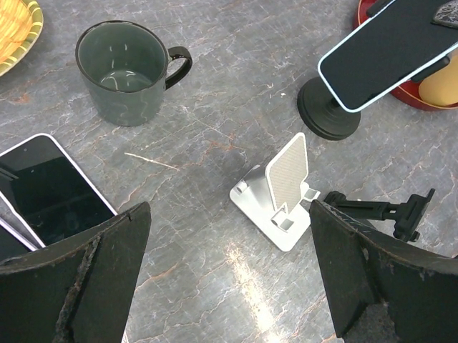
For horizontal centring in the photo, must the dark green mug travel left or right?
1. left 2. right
2
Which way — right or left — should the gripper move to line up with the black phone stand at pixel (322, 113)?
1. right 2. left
1
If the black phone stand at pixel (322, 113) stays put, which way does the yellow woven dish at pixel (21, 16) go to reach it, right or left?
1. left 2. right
2
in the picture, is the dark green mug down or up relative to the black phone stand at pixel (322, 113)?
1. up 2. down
1
